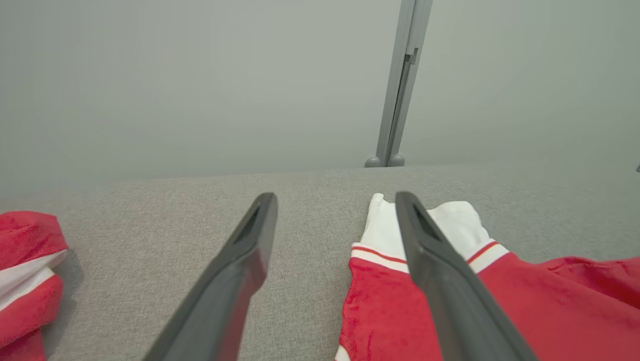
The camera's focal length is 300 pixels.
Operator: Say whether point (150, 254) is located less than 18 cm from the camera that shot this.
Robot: no
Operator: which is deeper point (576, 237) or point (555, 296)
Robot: point (576, 237)
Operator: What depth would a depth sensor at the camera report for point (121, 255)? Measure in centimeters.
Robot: approx. 27.2 cm
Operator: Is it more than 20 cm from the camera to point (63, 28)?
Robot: yes
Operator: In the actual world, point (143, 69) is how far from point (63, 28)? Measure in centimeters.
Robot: approx. 13.4 cm
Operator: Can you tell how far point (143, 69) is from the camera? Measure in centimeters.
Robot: approx. 55.8 cm
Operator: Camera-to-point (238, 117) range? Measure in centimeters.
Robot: approx. 63.9 cm
